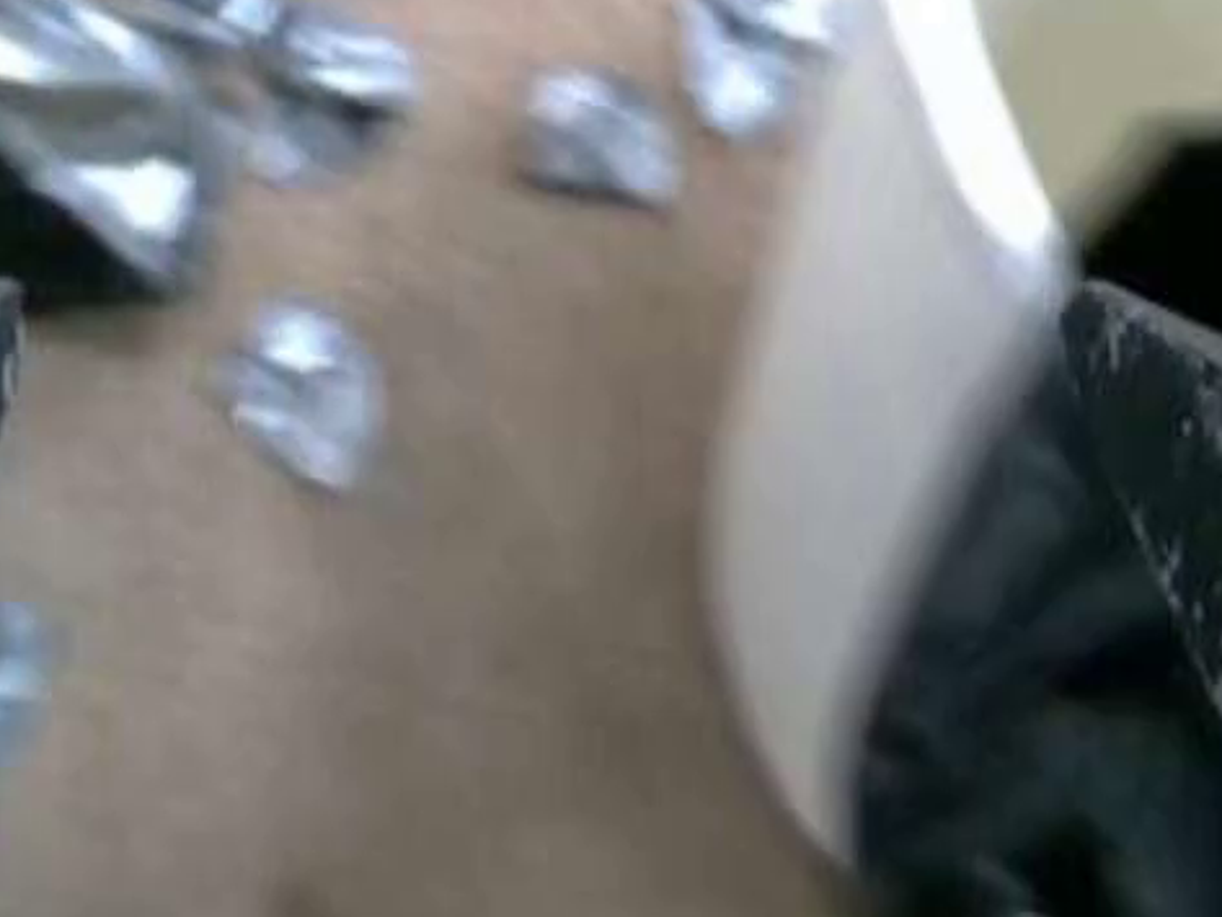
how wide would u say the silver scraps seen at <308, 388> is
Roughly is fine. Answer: 6 cm
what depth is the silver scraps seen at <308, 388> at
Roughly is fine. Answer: 49 cm
